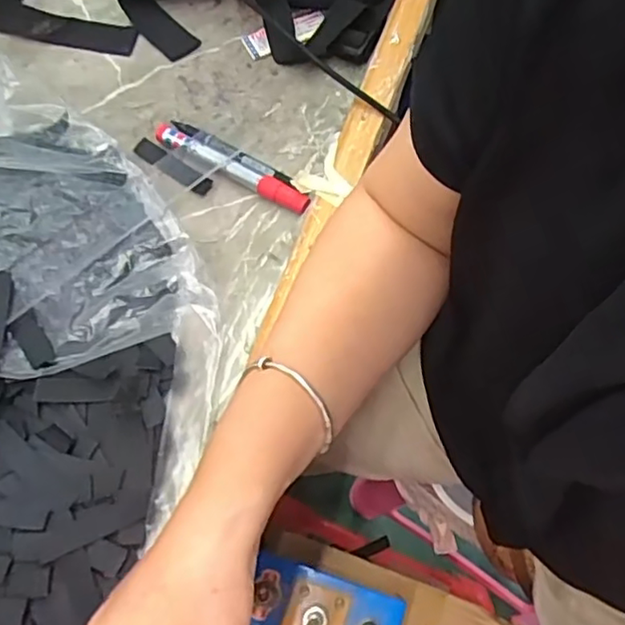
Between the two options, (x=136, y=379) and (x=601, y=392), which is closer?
(x=601, y=392)

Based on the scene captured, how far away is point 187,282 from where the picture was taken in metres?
0.452

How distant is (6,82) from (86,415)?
0.257 m

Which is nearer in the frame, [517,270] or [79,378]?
[517,270]

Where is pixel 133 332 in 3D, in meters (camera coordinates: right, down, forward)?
(-0.117, 0.012, 0.442)

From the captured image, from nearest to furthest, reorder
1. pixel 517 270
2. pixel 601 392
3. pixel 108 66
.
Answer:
1. pixel 601 392
2. pixel 517 270
3. pixel 108 66

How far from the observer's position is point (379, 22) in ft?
1.704

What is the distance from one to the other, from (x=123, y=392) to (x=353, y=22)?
0.342 meters

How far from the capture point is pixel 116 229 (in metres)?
0.472

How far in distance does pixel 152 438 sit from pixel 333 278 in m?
0.169

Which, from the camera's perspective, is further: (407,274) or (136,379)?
(136,379)

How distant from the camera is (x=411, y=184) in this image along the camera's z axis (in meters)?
0.333

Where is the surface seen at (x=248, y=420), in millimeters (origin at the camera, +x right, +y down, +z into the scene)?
(-30, 53, 326)

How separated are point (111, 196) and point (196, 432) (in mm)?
186

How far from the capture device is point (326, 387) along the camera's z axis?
0.344 m

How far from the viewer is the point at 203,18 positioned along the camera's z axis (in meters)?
0.560

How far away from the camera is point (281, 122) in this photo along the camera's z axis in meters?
0.515

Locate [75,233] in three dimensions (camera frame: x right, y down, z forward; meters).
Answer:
(-0.168, -0.058, 0.476)

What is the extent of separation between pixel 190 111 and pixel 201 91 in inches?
0.88

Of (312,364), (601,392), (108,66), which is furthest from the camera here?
(108,66)

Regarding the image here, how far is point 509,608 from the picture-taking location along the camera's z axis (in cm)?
94.8

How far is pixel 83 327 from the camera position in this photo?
0.443 metres

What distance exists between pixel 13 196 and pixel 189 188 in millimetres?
125
